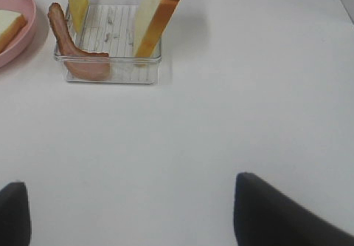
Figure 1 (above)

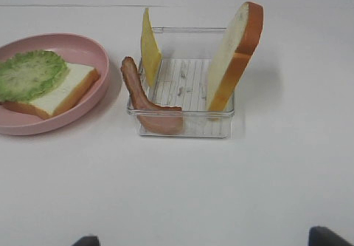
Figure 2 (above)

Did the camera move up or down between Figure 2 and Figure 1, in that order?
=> down
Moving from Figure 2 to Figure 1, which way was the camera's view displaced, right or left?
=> right
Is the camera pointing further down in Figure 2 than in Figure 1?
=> no
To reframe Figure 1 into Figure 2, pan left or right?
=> left
